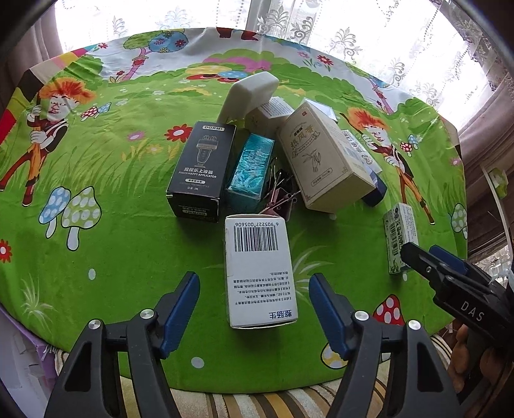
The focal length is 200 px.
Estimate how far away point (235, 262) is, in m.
0.113
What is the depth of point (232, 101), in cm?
14.9
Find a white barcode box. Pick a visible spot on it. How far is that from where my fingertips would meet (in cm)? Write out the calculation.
Where the fingertips would meet: pixel (252, 274), depth ~ 13.1 cm
White barcode box: pixel (259, 270), depth ~ 11.3 cm
Ahead = object depth - fingertip depth = 11.3 - 13.1 = -1.8 cm
Right of the fingertips ~ 0.4 cm
Down from the fingertips ~ -0.7 cm
Distance = sqrt(ahead**2 + right**2 + down**2) = sqrt((-1.8)**2 + 0.4**2 + (-0.7)**2) = 2.0 cm
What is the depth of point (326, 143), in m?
0.144
